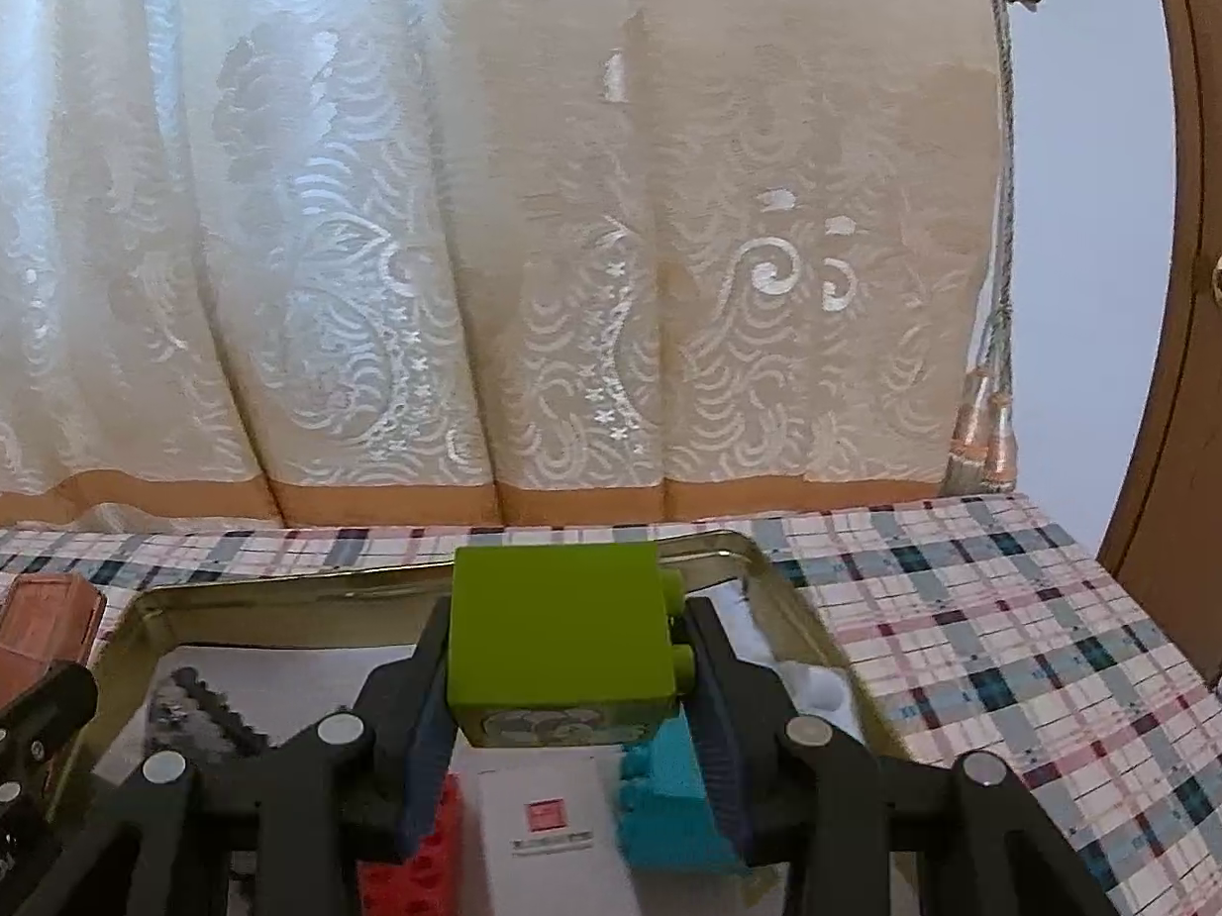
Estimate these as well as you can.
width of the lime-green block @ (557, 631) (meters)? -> around 0.039 meters
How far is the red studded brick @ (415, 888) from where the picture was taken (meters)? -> around 0.142 meters
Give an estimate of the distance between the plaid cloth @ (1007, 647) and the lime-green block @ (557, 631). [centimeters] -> around 27.7 centimeters
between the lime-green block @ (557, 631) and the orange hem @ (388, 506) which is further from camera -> the orange hem
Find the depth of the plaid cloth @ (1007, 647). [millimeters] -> around 242 millimeters
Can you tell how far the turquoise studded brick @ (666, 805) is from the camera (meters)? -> around 0.142 meters
